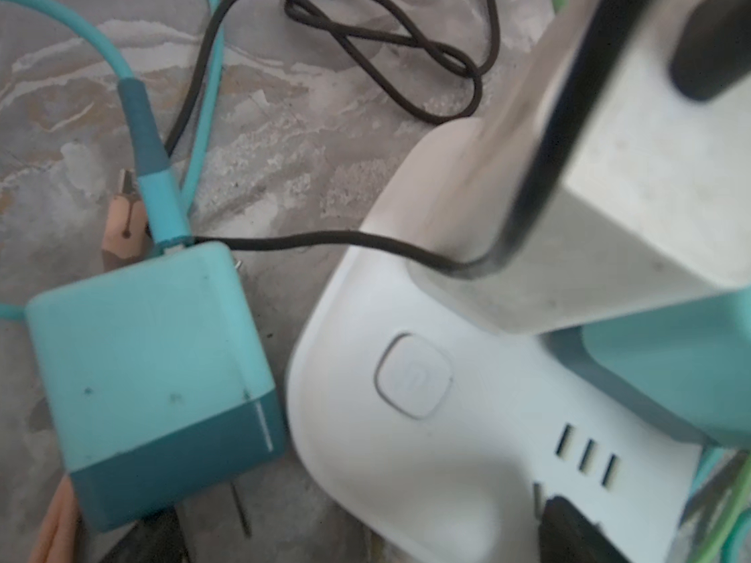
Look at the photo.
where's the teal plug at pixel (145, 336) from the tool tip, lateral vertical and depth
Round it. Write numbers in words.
Left by four centimetres; up by four centimetres; forward by one centimetre
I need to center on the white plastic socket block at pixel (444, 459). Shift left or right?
Right
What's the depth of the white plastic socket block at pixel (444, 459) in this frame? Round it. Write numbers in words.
Ten centimetres
